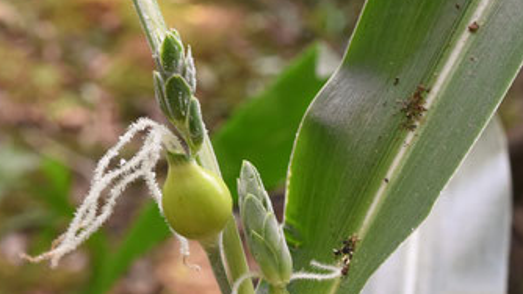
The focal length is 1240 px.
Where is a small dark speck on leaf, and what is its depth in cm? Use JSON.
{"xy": [414, 108], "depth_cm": 16.9}
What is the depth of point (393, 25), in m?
0.172
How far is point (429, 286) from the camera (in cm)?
23.3
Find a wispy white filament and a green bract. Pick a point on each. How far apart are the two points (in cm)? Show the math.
Wispy white filament: pixel (115, 188), depth ~ 15.4 cm
Green bract: pixel (263, 229), depth ~ 15.1 cm
Gap in the image plane ~ 1.9 cm
Depth gap = 15.4 - 15.1 = 0.3 cm
Straight-line distance = sqrt(gap in the image plane**2 + depth gap**2) = sqrt(1.9**2 + 0.3**2) = 1.9 cm
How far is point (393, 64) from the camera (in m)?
0.173
